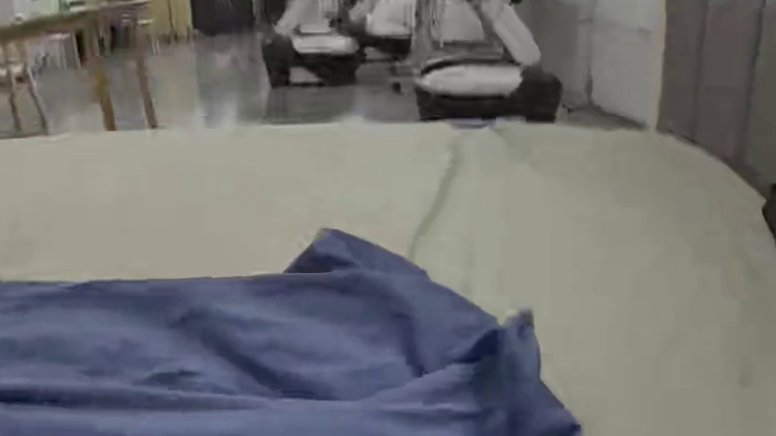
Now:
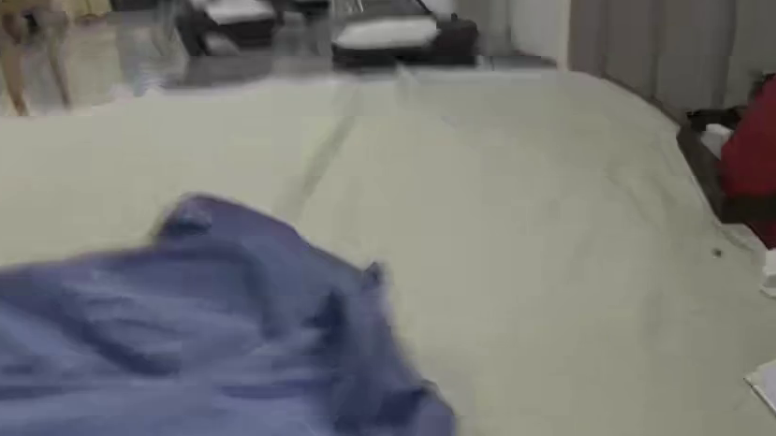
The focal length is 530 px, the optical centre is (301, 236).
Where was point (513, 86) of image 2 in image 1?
[609, 146]
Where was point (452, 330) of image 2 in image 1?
[571, 377]
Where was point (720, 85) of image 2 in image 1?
out of view
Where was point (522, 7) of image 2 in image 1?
[604, 62]
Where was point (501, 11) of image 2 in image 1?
[583, 66]
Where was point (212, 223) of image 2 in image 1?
[354, 259]
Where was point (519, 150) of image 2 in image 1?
[619, 211]
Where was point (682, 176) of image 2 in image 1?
[767, 248]
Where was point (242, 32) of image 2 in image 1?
[326, 65]
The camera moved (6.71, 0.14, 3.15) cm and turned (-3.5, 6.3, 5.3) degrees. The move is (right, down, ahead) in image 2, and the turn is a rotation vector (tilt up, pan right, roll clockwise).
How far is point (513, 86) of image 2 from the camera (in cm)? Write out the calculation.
Match in image 1: (609, 146)
Lens distortion: too large to triangulate
Estimated depth ≈ 87.8 cm
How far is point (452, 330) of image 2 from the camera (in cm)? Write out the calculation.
Match in image 1: (571, 377)
Lens distortion: too large to triangulate
Estimated depth ≈ 36.1 cm
